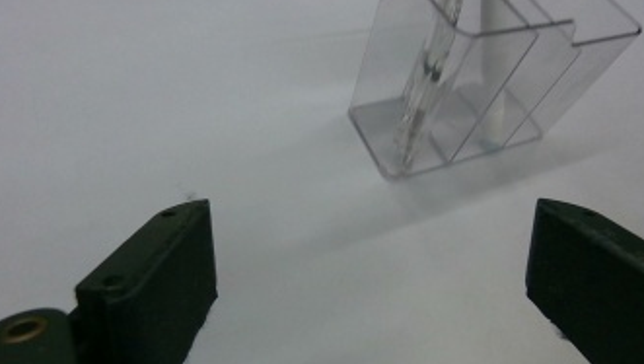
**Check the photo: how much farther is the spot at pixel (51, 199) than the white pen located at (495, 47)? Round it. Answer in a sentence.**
The spot at pixel (51, 199) sits 0.03 m further back.

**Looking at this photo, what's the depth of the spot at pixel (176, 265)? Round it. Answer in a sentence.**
The depth is 0.08 m.

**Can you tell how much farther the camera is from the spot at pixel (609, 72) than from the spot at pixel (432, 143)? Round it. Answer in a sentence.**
The spot at pixel (609, 72) sits 0.12 m further back.

